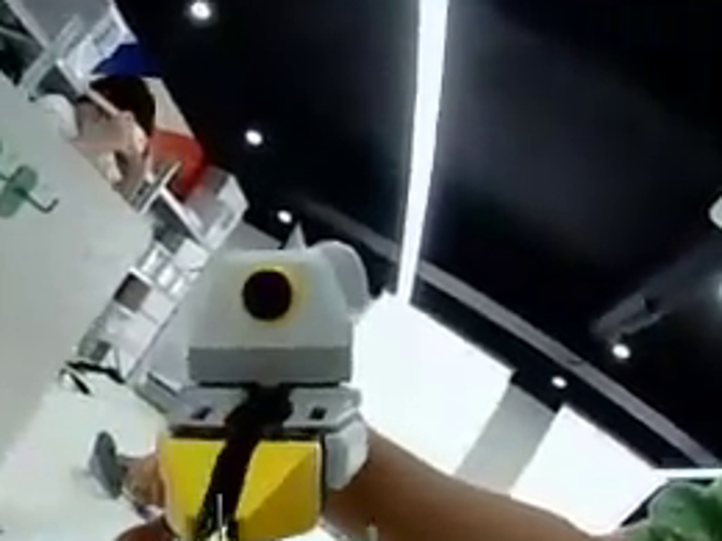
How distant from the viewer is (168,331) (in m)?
5.014

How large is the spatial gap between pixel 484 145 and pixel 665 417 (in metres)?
3.302

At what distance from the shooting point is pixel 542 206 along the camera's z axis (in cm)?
377.1

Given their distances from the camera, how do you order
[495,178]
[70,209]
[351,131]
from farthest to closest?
1. [351,131]
2. [495,178]
3. [70,209]

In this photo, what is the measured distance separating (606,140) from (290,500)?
315.3 centimetres

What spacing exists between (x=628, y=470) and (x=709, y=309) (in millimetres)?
2335

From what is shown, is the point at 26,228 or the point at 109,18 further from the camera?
the point at 109,18

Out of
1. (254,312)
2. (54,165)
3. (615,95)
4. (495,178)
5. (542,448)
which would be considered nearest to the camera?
(254,312)

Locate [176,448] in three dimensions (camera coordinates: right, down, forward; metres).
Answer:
(-0.058, 0.057, 0.176)

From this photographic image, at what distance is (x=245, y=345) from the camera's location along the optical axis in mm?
256

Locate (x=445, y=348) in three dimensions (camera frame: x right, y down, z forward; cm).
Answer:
(88.3, 77.3, 596.9)

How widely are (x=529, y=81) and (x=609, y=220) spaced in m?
1.111

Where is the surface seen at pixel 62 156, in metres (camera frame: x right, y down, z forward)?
(-0.232, -0.096, 0.418)

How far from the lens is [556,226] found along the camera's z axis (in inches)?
151.88

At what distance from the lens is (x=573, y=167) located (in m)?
3.258

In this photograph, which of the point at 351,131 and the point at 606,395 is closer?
the point at 351,131

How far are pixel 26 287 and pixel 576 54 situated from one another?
2.673 metres

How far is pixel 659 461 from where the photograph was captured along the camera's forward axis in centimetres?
515.2

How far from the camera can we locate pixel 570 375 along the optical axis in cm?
531.4

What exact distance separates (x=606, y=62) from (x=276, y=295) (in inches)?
105.86

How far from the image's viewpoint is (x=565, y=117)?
2939mm

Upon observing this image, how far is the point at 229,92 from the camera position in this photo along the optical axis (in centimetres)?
439.8

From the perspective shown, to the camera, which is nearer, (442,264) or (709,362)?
(709,362)
